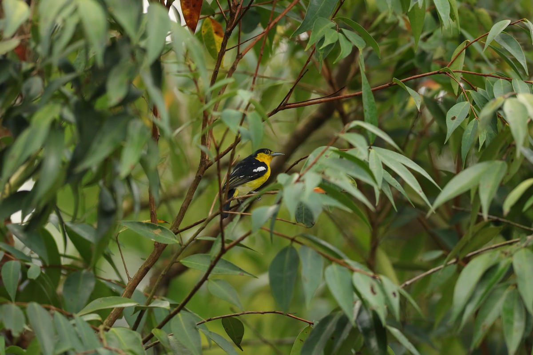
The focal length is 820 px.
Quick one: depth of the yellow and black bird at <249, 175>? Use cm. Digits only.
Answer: 116.6
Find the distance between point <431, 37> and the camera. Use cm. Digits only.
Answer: 95.9
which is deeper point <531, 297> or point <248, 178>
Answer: point <248, 178>
